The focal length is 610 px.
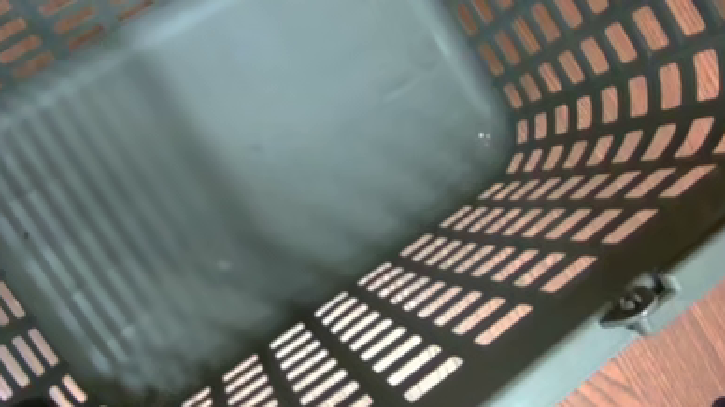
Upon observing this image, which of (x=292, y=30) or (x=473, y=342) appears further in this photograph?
(x=292, y=30)

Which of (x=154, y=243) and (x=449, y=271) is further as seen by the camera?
(x=154, y=243)

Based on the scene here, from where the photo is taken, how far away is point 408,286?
360mm

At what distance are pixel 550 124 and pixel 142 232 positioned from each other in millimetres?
289

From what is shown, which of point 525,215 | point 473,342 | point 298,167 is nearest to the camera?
point 473,342

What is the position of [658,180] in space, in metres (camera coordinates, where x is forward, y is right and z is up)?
(0.287, 0.141, 0.011)

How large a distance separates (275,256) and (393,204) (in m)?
0.094

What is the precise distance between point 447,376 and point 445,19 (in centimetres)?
31.1

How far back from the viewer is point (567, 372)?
20.7 cm

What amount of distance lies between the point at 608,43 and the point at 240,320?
292 mm

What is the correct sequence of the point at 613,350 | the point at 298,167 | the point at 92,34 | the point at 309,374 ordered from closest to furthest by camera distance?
the point at 613,350 → the point at 309,374 → the point at 92,34 → the point at 298,167

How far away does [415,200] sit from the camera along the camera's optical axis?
45.2cm

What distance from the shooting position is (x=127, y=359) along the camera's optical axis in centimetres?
40.3

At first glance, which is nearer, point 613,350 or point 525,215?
point 613,350

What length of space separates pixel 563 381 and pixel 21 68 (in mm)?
361

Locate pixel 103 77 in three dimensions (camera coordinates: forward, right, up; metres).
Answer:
(0.410, -0.173, 0.084)

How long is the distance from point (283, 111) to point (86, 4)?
0.462 feet

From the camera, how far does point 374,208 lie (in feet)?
1.462

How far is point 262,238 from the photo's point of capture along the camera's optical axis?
16.84 inches

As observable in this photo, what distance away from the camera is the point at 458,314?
0.280 m

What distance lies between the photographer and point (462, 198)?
1.500ft

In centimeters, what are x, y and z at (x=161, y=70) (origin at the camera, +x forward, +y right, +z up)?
(41.9, -13.7, 9.1)

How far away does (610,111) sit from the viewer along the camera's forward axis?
36.1cm
